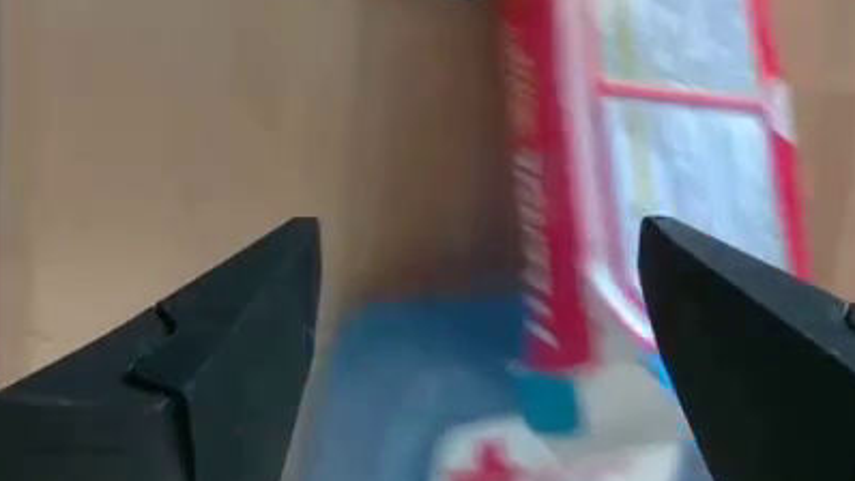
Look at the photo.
Measured from the fingertips, the red-orange box at x=651, y=76 is 6 centimetres away.
Measured from the fingertips, the blue-white box at x=480, y=441 is 5 centimetres away.
